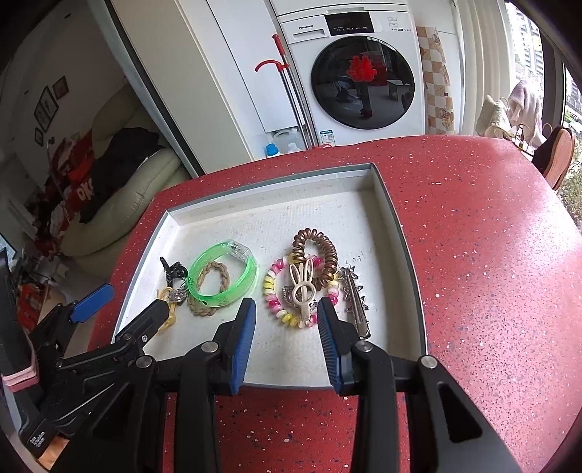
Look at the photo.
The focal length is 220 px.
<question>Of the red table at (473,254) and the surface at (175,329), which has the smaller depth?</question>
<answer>The red table at (473,254).</answer>
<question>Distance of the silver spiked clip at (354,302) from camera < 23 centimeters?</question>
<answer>Yes.</answer>
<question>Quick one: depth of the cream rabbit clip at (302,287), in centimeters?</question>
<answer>Approximately 17.5 centimeters.</answer>
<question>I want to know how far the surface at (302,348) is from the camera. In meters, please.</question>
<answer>Approximately 0.161 meters.</answer>
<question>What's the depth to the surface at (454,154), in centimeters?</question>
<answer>Approximately 24.0 centimeters.</answer>
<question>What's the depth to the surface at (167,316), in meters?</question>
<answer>Approximately 0.156 meters.</answer>
